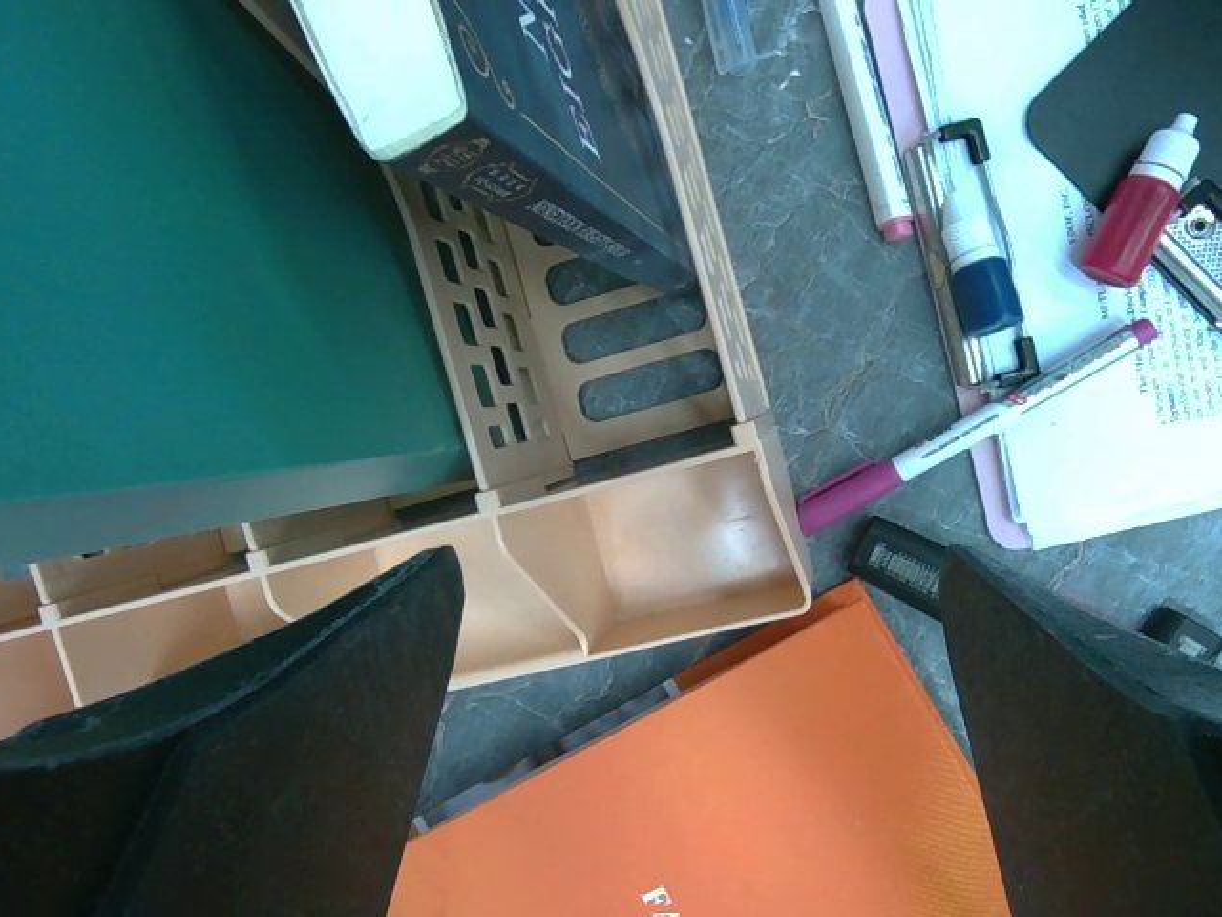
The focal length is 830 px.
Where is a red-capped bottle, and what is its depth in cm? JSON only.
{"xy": [1144, 201], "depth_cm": 27.5}
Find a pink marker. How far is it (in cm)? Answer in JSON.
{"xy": [862, 486], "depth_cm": 30.7}
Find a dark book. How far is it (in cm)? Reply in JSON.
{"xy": [485, 86], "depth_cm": 11.8}
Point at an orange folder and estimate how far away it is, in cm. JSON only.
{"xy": [778, 801], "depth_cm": 28.9}
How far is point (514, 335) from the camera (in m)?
0.309
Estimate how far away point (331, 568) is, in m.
0.286
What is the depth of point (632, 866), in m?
0.299
